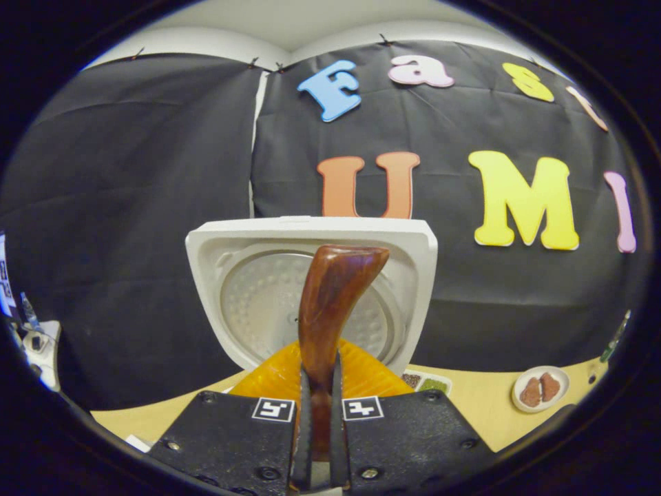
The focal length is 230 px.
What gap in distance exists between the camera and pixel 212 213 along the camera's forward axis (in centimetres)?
65.4

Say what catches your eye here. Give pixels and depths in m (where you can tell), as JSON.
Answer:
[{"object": "spoon handle", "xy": [330, 303], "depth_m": 0.087}, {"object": "lid", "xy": [263, 290]}]

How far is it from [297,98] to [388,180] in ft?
1.823

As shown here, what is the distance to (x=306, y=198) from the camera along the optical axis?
0.697 meters

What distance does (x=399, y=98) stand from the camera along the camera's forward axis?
510 millimetres

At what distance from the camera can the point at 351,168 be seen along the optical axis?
60.8 cm

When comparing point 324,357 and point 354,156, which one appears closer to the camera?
point 324,357

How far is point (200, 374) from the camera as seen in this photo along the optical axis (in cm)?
71.7

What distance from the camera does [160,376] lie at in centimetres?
54.6

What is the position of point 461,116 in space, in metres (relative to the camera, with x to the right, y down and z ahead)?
(0.407, -0.454, 0.458)

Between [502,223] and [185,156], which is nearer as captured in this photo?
[502,223]

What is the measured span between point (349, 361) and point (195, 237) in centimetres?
17.4

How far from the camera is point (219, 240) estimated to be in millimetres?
183

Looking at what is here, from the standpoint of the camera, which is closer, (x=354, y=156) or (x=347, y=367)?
(x=347, y=367)

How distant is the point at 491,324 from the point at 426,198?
1.499 feet

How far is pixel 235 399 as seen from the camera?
0.195 ft

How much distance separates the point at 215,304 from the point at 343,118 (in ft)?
2.284

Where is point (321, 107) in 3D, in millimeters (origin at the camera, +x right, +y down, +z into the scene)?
(-22, -572, 636)
